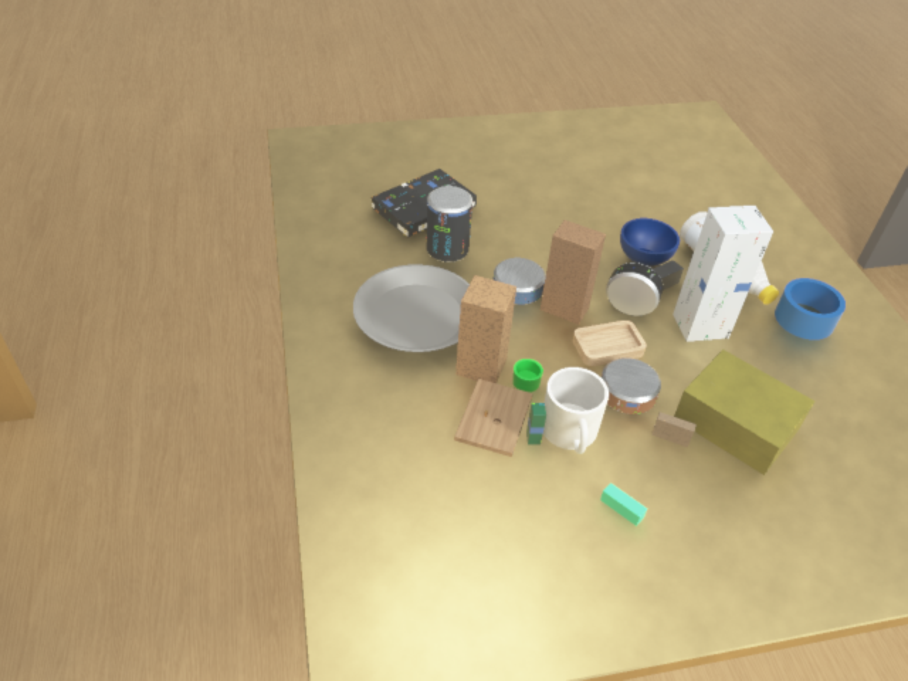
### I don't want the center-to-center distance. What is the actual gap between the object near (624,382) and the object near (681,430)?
2.6 cm

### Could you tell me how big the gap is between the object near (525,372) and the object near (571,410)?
3.6 cm

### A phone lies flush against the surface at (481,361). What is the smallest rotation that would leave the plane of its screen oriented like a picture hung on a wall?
0 degrees

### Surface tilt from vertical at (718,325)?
0 degrees

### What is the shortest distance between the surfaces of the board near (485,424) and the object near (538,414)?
0.8 cm

